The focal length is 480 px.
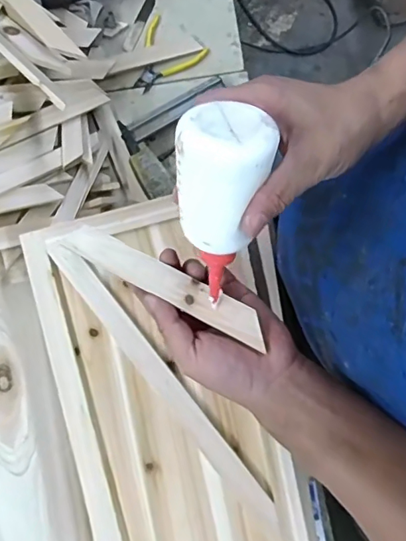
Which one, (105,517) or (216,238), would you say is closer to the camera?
(216,238)

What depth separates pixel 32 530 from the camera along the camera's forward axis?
70.2 cm

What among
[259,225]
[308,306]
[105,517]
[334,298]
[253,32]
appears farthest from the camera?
[253,32]

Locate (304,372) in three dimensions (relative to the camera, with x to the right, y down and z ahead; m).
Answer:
(0.082, 0.076, 0.411)

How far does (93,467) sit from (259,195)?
16.21 inches

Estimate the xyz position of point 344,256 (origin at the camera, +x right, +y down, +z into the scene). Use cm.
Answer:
(10.9, -1.5, 37.5)

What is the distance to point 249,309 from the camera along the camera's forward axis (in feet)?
1.35

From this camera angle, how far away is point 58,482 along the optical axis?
70.3 centimetres

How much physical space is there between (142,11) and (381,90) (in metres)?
0.53

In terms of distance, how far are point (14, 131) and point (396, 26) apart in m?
1.21

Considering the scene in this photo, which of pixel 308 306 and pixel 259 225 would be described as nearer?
pixel 259 225

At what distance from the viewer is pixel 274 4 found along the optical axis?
1349 millimetres

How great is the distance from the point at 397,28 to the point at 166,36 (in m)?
0.94

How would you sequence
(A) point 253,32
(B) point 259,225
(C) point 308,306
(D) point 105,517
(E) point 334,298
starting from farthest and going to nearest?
(A) point 253,32, (D) point 105,517, (C) point 308,306, (E) point 334,298, (B) point 259,225

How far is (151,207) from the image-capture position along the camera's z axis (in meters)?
0.56

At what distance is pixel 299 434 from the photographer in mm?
406

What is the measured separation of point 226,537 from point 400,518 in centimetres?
24.4

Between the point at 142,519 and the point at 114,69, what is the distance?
584mm

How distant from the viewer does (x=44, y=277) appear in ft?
1.86

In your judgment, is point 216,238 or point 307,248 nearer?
point 216,238

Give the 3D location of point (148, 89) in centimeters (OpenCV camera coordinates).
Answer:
(-8.5, -28.5, 71.1)

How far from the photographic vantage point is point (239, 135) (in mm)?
273

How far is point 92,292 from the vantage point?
55.6 cm
